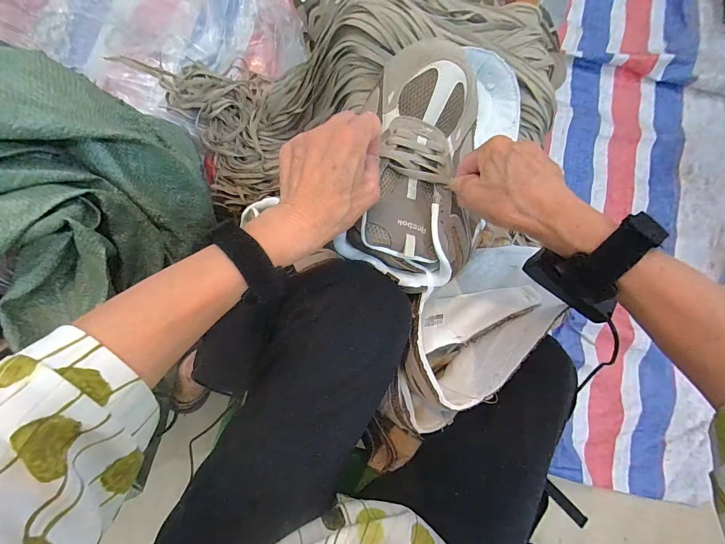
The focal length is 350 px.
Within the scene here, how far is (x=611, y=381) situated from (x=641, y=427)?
0.101 meters

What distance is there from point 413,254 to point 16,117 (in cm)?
39.1

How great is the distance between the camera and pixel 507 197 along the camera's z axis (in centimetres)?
25.4

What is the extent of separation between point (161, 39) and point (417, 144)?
0.629m

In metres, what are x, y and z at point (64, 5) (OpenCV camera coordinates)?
(-0.553, -0.495, 0.653)

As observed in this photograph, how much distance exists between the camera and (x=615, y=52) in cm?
82.0

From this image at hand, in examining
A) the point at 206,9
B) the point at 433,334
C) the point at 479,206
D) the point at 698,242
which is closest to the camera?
the point at 479,206

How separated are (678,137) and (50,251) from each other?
1.201m

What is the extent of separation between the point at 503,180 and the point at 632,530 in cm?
90.6

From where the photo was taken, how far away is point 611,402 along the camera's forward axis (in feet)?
2.621

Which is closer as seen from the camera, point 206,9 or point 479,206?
point 479,206

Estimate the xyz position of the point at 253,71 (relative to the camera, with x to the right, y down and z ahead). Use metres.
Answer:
(-0.218, -0.401, 0.704)

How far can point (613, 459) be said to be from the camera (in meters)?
0.779

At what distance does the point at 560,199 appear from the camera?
236mm

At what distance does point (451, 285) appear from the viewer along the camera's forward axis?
17.84 inches

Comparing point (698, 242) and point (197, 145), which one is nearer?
point (197, 145)

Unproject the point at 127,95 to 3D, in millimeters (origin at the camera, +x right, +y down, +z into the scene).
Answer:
(-433, -325, 649)

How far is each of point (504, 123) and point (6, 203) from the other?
517 millimetres

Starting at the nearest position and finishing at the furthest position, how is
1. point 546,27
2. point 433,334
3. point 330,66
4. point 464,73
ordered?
point 464,73
point 433,334
point 330,66
point 546,27

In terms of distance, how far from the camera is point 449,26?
1.293ft

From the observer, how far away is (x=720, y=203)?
0.846m

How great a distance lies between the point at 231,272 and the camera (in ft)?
0.743
